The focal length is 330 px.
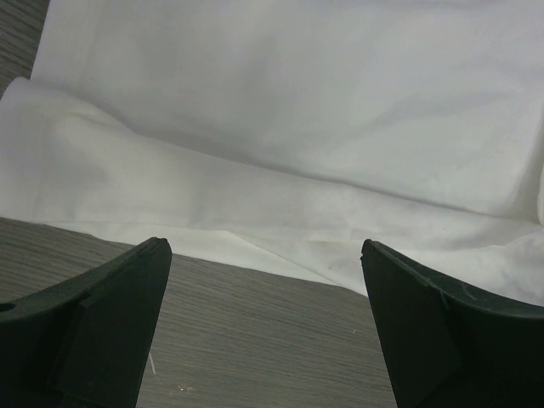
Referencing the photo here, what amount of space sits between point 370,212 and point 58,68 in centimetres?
21.2

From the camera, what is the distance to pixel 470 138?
25.7cm

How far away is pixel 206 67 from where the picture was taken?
188 mm

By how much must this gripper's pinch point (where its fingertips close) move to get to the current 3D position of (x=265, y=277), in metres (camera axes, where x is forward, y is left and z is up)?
(0.099, 0.002, -0.035)

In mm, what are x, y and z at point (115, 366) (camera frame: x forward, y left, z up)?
(97, 46, -47)

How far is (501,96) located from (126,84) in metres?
0.264

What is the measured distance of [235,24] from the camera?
18.5 cm

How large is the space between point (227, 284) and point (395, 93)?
177 mm

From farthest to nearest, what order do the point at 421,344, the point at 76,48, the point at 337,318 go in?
the point at 337,318
the point at 76,48
the point at 421,344

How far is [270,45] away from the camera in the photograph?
7.61 inches

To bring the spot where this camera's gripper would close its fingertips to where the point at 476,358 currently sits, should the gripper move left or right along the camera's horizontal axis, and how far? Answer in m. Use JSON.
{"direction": "right", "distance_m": 0.046}

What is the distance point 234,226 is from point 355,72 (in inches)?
5.03

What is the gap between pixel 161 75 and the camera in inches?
7.21

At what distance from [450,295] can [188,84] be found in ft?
0.550

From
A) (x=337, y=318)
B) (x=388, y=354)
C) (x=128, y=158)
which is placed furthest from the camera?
(x=337, y=318)

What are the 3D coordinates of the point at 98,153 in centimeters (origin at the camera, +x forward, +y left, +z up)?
(18.7, 9.9, 3.0)

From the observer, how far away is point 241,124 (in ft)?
0.670

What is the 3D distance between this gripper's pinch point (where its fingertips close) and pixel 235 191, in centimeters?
7.7

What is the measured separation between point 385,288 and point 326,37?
15.4 centimetres

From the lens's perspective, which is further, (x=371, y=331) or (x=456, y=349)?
(x=371, y=331)

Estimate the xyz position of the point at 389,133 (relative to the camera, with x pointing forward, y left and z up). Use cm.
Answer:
(23.5, -8.2, 5.1)

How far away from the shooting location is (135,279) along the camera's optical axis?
111 mm

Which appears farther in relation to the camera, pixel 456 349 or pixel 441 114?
pixel 441 114

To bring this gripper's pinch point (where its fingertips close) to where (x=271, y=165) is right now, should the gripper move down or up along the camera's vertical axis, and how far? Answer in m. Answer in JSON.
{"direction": "up", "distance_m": 0.045}

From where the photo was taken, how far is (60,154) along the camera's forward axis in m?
0.182

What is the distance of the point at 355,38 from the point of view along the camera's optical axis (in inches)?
8.09

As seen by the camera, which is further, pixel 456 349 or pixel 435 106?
pixel 435 106
